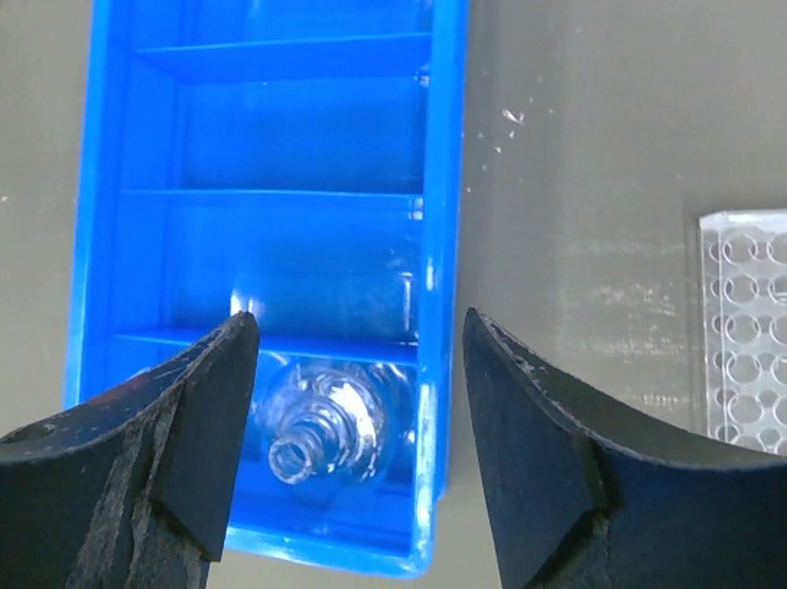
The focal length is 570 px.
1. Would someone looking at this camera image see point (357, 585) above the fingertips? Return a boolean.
False.
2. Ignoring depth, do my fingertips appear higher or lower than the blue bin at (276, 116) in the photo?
The fingertips are lower in the photo.
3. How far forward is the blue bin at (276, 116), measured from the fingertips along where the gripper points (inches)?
8.6 in along the approach axis.
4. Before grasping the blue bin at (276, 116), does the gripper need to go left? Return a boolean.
true
